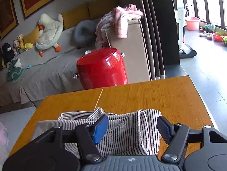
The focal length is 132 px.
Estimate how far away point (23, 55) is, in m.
1.455
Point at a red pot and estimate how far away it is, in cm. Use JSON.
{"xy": [101, 68], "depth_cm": 58.2}
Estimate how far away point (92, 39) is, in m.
1.272
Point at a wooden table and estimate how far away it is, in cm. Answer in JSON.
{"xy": [148, 94], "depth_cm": 33.2}
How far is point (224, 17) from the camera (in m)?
1.872
